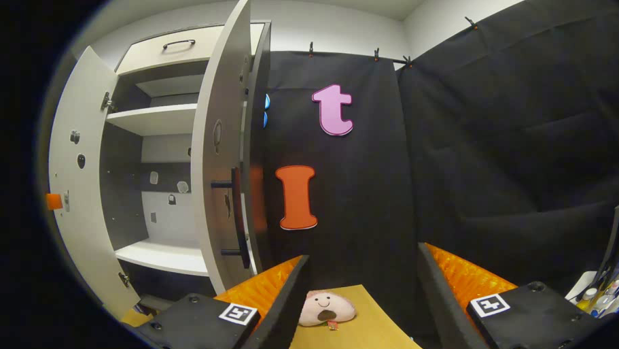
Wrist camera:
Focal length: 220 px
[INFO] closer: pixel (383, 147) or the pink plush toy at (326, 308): the pink plush toy at (326, 308)
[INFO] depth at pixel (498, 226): 33.4 cm
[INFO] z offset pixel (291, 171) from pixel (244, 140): 26.3 cm
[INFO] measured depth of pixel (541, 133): 22.7 cm
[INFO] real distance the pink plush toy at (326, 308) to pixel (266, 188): 38.3 cm
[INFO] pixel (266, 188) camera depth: 58.3 cm
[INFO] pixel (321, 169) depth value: 59.8 cm
